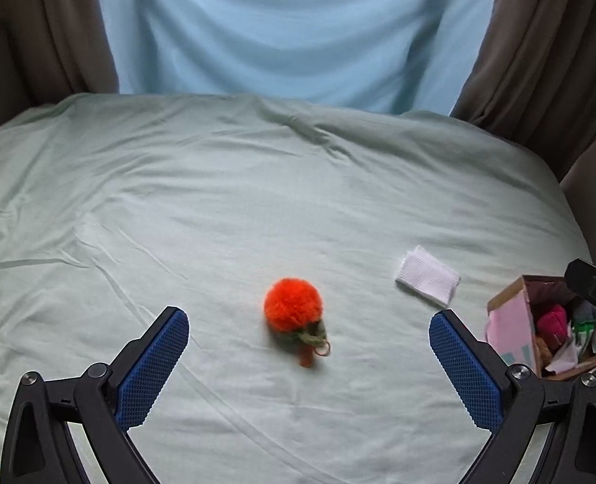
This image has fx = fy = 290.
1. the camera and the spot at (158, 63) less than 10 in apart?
no
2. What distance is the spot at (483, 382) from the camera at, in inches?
2.5 in
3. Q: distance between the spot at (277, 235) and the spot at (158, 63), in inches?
30.3 in
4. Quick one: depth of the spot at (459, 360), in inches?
3.2 in
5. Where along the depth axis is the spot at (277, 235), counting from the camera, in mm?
431 mm
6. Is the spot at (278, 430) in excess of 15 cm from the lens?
yes
